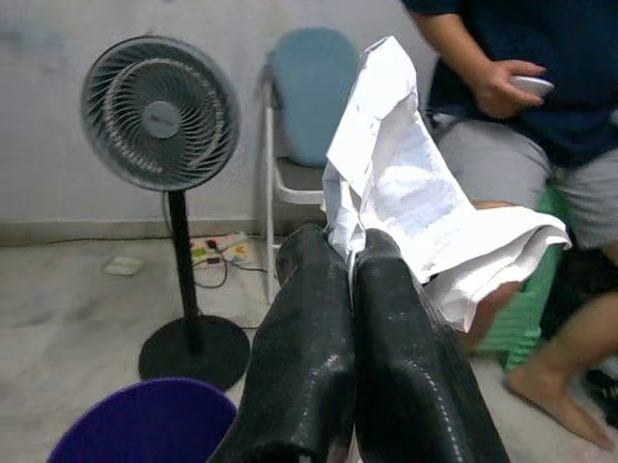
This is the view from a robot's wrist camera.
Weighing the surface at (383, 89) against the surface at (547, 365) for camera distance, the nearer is the surface at (383, 89).
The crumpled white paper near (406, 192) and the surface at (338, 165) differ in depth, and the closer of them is the surface at (338, 165).
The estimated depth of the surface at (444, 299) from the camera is 0.116 m.
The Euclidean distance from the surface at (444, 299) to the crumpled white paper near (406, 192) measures 0.035 m.
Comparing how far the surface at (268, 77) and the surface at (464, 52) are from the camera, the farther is the surface at (268, 77).
